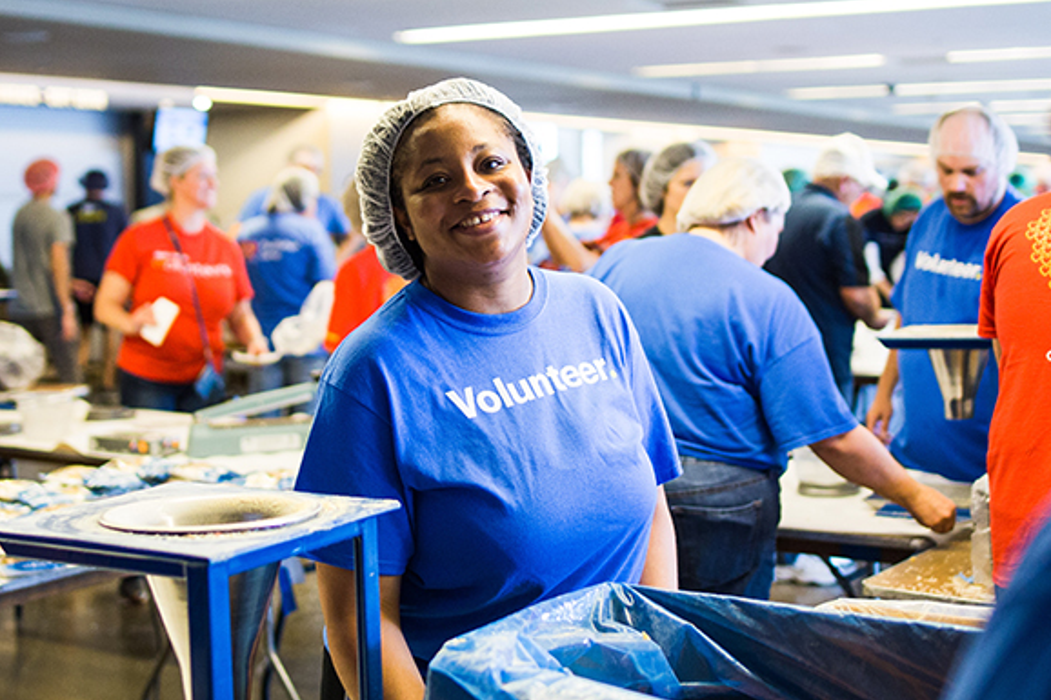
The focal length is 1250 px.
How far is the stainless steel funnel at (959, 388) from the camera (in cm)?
283.6
